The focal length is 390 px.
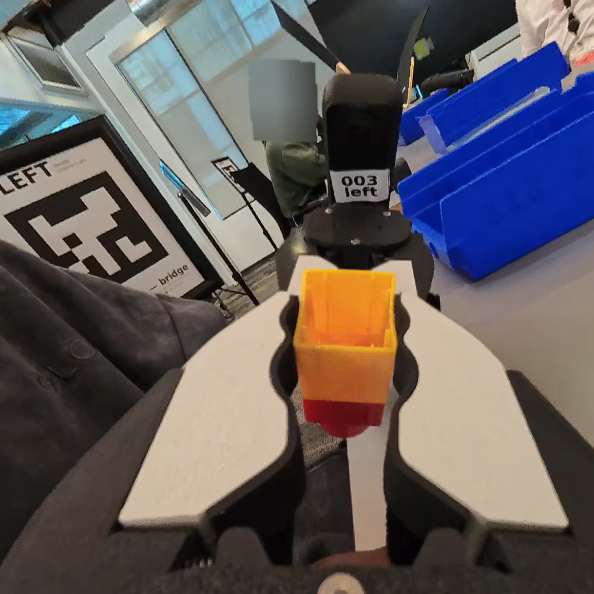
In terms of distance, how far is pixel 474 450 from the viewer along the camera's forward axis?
67 millimetres

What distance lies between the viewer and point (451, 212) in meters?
0.380

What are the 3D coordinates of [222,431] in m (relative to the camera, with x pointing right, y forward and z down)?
(-0.014, 0.077, 0.027)

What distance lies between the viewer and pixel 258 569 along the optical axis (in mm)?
51

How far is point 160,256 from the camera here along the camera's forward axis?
0.691m

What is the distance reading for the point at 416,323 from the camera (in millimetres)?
106

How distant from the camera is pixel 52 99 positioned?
160.24 inches

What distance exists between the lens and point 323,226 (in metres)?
0.266

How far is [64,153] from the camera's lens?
2.092 feet

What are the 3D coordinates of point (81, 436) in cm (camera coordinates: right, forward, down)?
(-16.8, 32.9, 11.3)

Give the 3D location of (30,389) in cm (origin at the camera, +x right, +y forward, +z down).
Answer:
(-20.0, 32.6, 7.3)

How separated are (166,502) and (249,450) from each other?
0.015 m

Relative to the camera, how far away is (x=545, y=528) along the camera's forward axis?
0.176ft
